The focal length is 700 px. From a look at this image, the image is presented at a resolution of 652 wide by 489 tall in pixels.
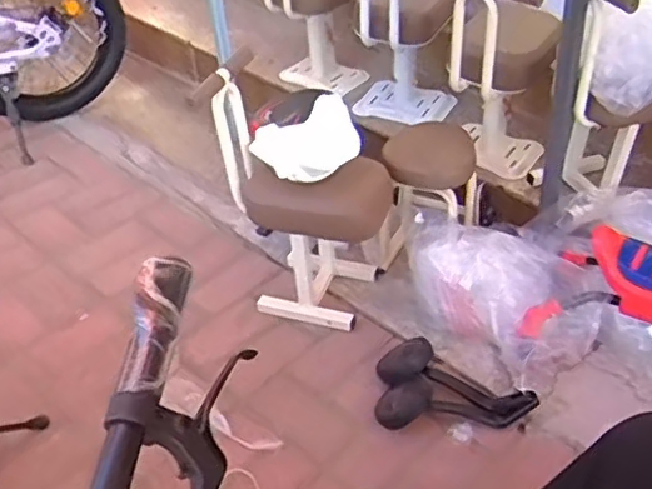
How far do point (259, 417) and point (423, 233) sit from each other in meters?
0.449

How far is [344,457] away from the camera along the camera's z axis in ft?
3.749

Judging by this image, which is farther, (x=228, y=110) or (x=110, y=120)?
(x=110, y=120)

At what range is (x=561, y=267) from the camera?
4.086 ft

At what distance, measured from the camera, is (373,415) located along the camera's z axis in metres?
1.202

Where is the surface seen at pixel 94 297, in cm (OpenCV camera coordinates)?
(-46.7, 10.7, 148.2)

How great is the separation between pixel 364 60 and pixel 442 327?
3.103ft

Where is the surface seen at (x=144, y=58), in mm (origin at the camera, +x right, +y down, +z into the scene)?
(-557, -579, 2232)

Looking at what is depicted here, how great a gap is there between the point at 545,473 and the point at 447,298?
1.133 feet

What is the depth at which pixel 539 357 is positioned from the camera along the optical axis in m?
1.162

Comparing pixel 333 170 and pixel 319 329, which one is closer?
pixel 333 170

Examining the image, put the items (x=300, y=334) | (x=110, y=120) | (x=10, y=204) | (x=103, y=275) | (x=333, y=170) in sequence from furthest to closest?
1. (x=110, y=120)
2. (x=10, y=204)
3. (x=103, y=275)
4. (x=300, y=334)
5. (x=333, y=170)

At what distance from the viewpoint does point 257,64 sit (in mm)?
1960

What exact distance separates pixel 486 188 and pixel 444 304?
1.238 feet

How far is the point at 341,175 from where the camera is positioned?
3.981ft

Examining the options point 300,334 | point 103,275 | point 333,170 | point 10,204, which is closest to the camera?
point 333,170

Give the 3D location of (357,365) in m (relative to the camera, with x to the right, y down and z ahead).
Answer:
(0.060, 0.228, 1.317)

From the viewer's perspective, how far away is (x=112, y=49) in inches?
80.30

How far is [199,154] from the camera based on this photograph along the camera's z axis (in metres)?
1.910

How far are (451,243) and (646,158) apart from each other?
609 mm

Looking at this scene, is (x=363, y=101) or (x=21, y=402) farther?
(x=363, y=101)

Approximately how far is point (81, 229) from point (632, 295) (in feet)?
3.880

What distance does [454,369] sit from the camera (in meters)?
1.297
